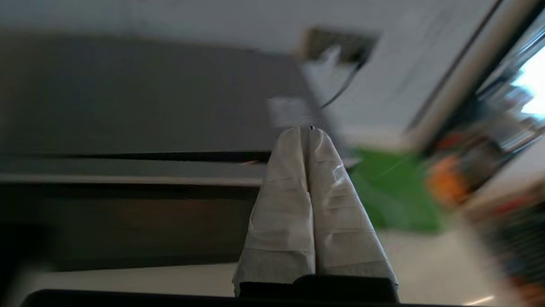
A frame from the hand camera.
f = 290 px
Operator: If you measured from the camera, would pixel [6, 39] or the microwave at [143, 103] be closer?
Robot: The microwave at [143, 103].
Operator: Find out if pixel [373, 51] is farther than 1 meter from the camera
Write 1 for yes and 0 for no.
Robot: 0
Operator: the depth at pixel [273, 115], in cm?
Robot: 53.1 centimeters.
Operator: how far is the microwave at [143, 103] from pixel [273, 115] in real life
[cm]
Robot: 21.9 centimeters.
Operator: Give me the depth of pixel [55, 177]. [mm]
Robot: 318 millimeters.
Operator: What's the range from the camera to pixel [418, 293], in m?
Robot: 0.682 meters.
